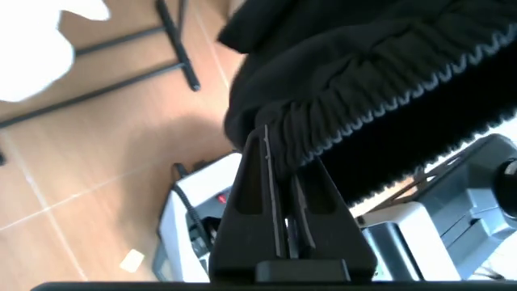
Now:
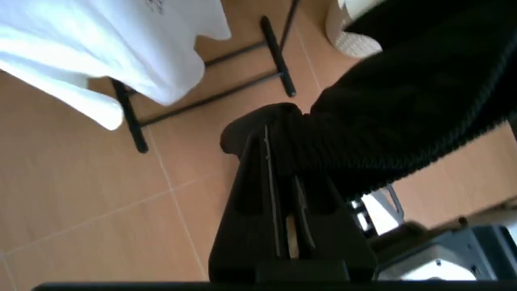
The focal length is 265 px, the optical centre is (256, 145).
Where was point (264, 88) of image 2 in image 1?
[163, 81]
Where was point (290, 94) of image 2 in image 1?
[194, 89]
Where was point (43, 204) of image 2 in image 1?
out of view
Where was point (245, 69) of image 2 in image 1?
[138, 57]
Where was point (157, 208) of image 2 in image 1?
[27, 236]
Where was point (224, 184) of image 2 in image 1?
[121, 194]
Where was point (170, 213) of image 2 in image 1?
[48, 239]
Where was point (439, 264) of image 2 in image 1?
hidden
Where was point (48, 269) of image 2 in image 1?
out of view
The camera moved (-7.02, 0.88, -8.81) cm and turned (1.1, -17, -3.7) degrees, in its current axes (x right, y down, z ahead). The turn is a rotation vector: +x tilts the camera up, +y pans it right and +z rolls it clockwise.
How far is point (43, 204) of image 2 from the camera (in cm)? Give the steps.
Same point in image 1: out of view, so can't triangulate
Estimated depth ≈ 116.9 cm
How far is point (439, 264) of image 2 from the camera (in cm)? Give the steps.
Same point in image 1: hidden, so can't triangulate
Estimated depth ≈ 35.4 cm
